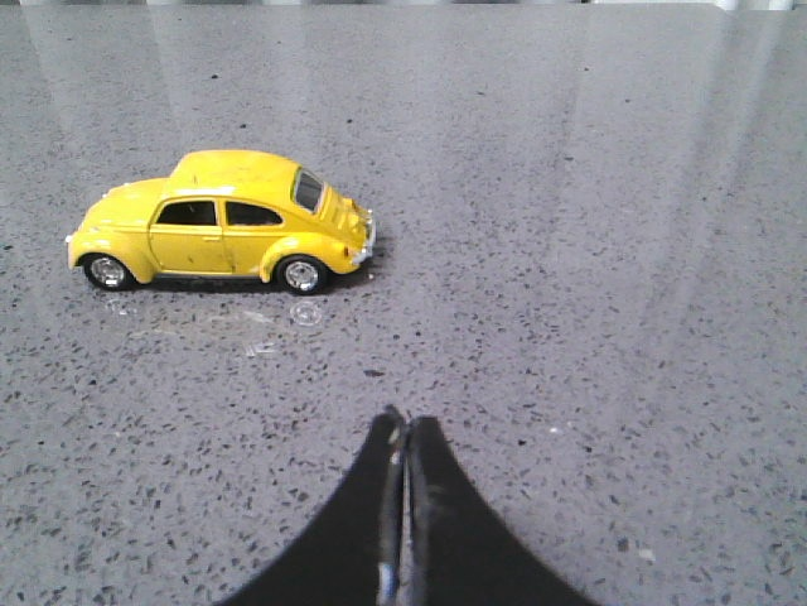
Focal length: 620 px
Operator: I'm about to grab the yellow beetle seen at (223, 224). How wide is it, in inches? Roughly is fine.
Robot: 2 inches
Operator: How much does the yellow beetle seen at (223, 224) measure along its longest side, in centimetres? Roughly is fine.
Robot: 11 centimetres
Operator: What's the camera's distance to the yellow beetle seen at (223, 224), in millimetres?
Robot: 216 millimetres
